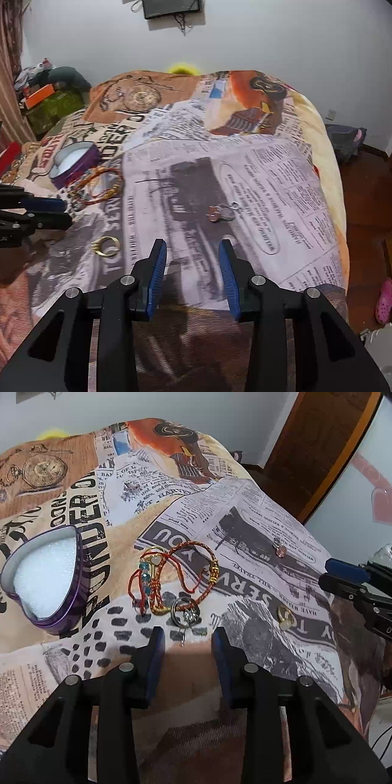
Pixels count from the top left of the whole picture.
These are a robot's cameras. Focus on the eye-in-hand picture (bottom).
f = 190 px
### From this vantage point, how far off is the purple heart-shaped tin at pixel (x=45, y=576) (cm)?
About 13.0 cm.

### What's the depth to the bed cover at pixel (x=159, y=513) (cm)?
17.9 cm.

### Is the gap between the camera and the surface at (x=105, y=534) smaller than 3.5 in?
Nope.

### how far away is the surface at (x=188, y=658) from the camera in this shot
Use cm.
About 11.3 cm from the camera.

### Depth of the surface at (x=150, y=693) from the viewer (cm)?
Roughly 7.0 cm from the viewpoint.

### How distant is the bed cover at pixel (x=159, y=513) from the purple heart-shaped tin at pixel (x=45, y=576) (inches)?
I get 5.2 in.

